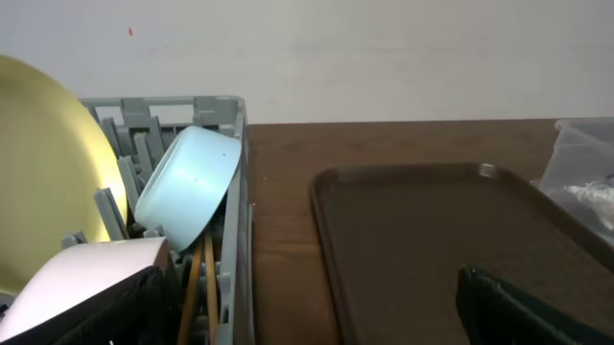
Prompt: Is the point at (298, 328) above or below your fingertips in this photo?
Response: Below.

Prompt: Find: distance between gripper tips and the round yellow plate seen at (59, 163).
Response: 29.4 cm.

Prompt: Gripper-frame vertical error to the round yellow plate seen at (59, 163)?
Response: 4.3 cm down.

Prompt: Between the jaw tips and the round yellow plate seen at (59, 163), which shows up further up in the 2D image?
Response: The round yellow plate seen at (59, 163).

